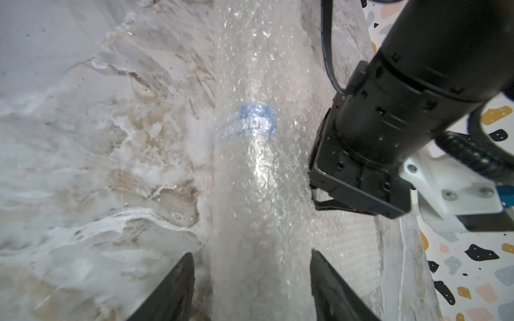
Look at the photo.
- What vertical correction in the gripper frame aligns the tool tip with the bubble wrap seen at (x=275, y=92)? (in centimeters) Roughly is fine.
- Shift 7 cm up.
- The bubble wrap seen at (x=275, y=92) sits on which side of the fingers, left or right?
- Right, judging by the image.
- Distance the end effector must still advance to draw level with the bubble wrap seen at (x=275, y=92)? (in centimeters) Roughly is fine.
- Something like 10 cm.
